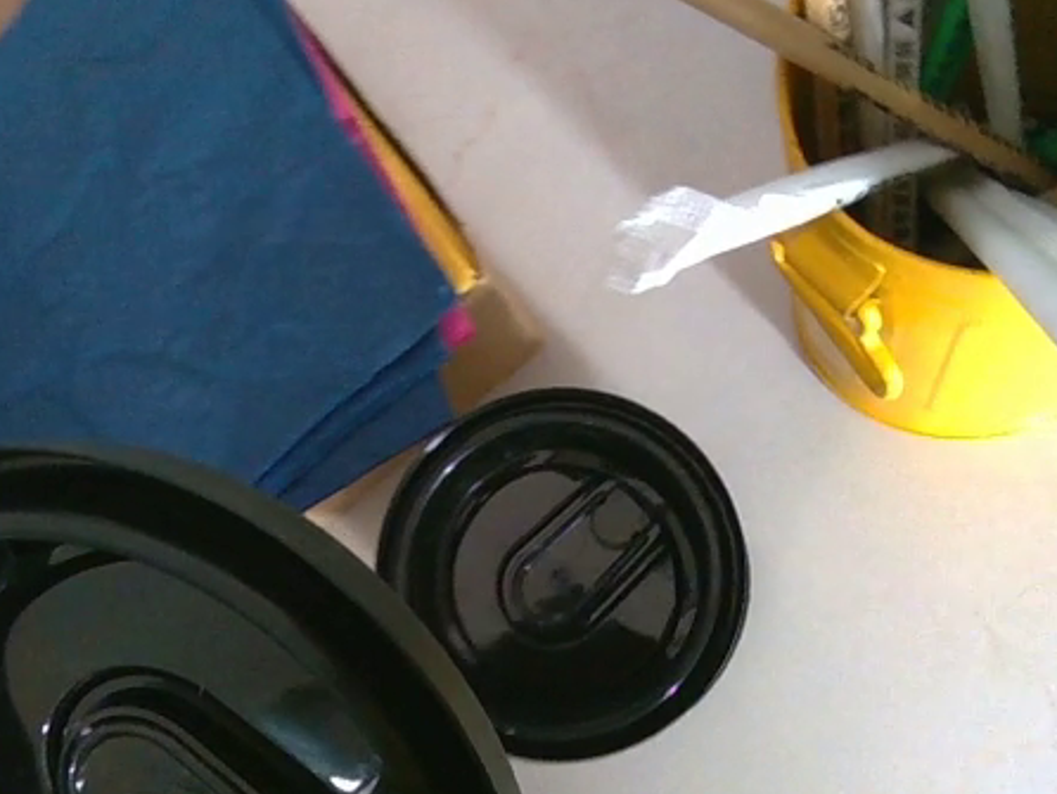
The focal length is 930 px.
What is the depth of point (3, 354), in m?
0.295
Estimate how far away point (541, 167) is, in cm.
31.2
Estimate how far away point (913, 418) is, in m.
0.244
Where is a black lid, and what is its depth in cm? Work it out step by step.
Pixel: (562, 541)
Endpoints: (470, 415), (684, 710)
Span in the image = √((684 - 470)² + (710 - 415)²) = 364 px
Physical span ≈ 8.5 cm
Distance = focal length × physical span / span in the image = 930 × 8.5 / 364 = 21.7 cm
